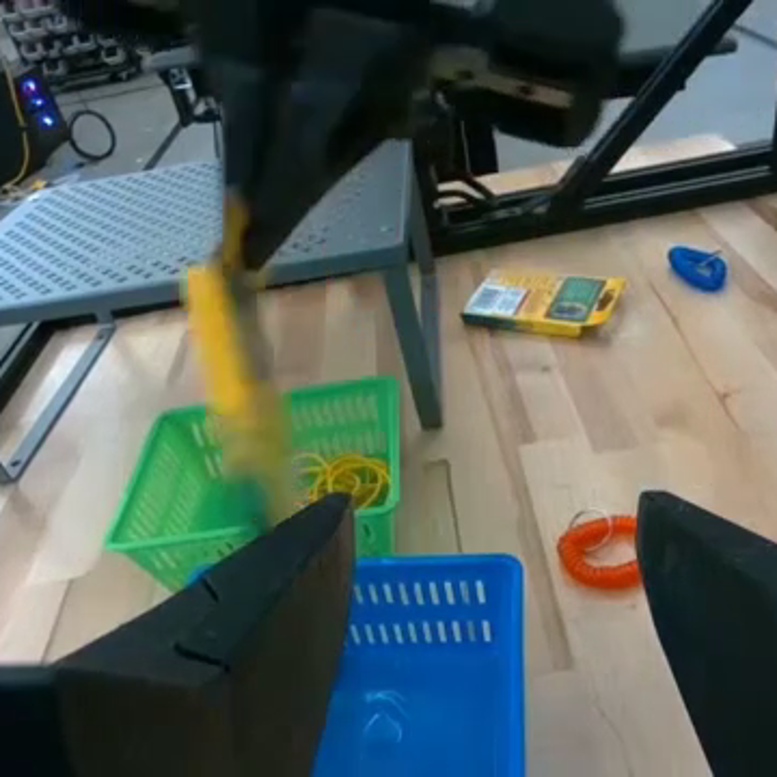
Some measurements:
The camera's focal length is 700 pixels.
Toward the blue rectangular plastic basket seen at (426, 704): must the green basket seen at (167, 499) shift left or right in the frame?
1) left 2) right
2) right
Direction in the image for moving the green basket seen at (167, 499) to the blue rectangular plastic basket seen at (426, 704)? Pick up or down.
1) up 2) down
2) down
